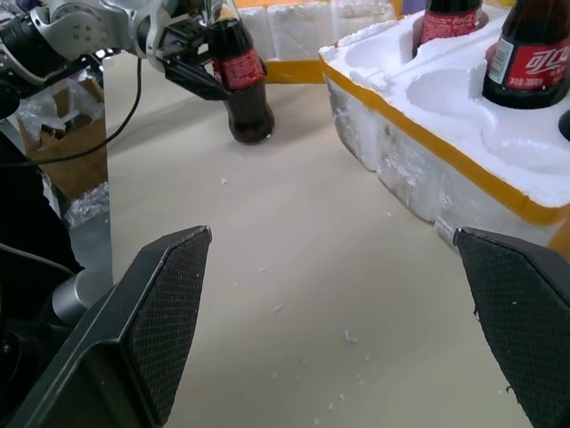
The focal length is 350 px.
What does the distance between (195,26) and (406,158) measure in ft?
0.825

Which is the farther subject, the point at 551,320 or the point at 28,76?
the point at 28,76

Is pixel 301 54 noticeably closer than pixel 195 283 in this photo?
No

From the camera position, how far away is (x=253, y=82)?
0.379 metres

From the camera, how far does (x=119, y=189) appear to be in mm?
456

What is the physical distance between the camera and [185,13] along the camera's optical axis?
0.362 meters

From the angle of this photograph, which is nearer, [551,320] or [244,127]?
[551,320]

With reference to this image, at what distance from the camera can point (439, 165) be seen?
9.54 inches

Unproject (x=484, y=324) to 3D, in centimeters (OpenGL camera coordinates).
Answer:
(5.0, -2.7, -8.6)

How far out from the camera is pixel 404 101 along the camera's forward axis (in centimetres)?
26.2

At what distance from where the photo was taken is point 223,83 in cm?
37.4

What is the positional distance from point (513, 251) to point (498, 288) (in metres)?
0.010

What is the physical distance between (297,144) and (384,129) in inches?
6.46

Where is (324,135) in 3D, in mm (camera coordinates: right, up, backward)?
(54, 96, -439)

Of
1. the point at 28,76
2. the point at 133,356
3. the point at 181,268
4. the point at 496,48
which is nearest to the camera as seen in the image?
the point at 133,356

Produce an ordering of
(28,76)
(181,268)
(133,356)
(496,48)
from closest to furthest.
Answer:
(133,356), (181,268), (496,48), (28,76)

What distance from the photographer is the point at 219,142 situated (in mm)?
474

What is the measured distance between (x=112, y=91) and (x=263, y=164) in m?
0.401

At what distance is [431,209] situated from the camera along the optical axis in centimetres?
28.2

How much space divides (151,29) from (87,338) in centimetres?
36.9

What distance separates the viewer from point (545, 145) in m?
0.248

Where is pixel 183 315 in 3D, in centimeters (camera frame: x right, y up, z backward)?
(-2.2, -2.3, -7.8)

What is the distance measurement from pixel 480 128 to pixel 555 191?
0.065m
